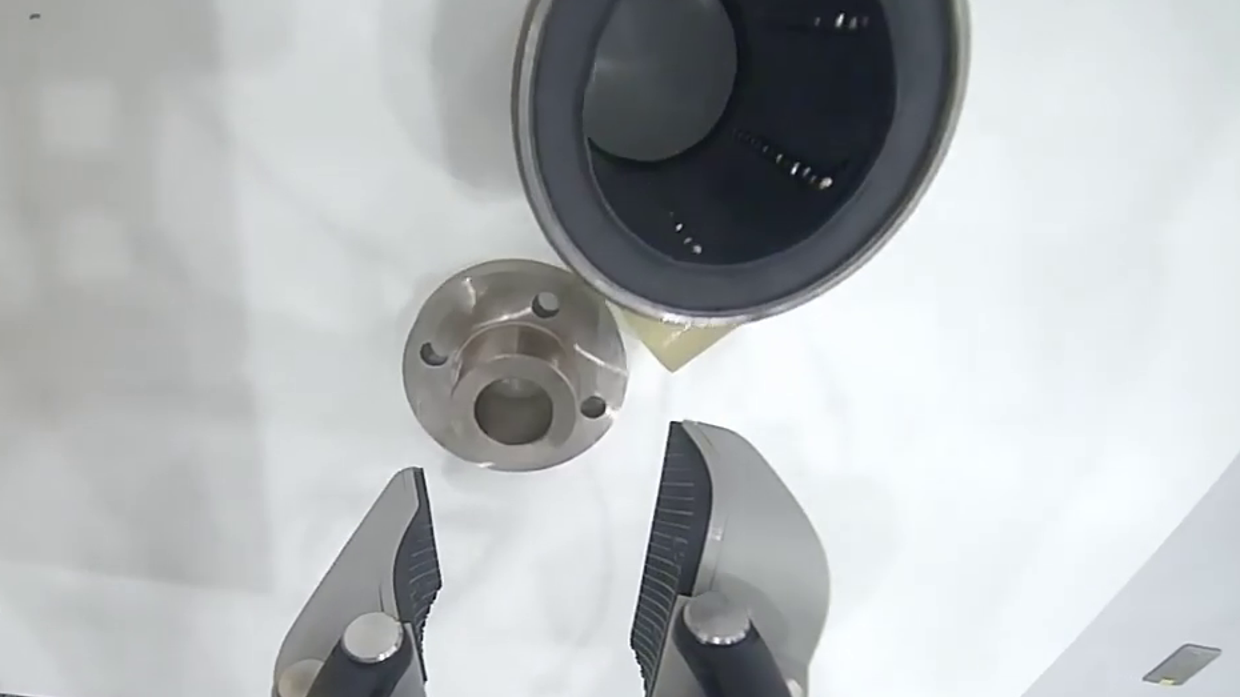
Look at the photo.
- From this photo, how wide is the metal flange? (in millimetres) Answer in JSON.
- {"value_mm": 55}
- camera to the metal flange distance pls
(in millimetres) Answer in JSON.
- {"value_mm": 147}
